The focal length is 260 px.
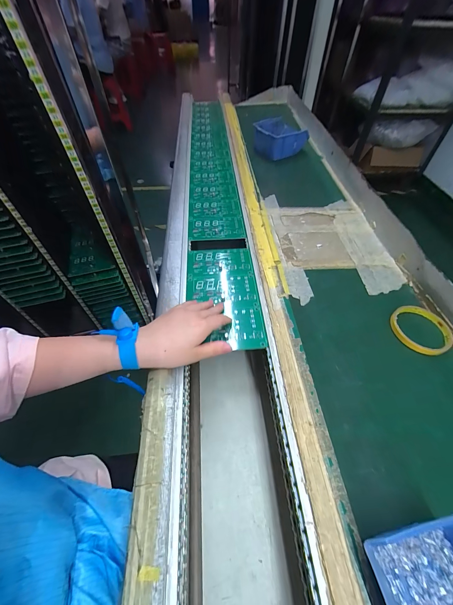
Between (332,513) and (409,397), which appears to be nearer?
(332,513)

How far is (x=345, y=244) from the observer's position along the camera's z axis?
1.733 feet

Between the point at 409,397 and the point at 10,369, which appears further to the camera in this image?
the point at 409,397

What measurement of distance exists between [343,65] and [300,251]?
2.028 m

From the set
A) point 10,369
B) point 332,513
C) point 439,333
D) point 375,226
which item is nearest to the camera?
point 332,513

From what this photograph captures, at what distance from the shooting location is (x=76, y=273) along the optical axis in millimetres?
720

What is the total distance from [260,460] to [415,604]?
0.205 meters

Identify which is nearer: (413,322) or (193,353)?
(193,353)

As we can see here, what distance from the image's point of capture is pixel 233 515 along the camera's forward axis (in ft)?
1.136

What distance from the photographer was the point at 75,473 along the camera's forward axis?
15.71 inches

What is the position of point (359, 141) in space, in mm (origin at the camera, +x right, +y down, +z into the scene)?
(936, -1134, 1802)

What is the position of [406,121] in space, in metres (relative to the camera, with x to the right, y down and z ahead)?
(1.109, -1.111, 1.570)

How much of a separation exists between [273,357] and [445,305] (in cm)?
27.8

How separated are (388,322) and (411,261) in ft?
0.442

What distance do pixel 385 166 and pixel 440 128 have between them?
1.088 feet

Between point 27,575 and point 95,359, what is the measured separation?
188mm

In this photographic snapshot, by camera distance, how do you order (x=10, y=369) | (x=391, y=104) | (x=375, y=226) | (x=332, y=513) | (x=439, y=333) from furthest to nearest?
(x=391, y=104), (x=375, y=226), (x=439, y=333), (x=10, y=369), (x=332, y=513)

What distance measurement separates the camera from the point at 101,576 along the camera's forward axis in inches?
12.37

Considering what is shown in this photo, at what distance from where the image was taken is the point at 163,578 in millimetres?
230

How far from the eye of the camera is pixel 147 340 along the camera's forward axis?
31.3cm

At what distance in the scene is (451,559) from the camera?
233mm

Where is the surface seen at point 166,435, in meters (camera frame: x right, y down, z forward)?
(-0.071, 0.157, 0.302)

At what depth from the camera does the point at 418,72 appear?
1.512 metres
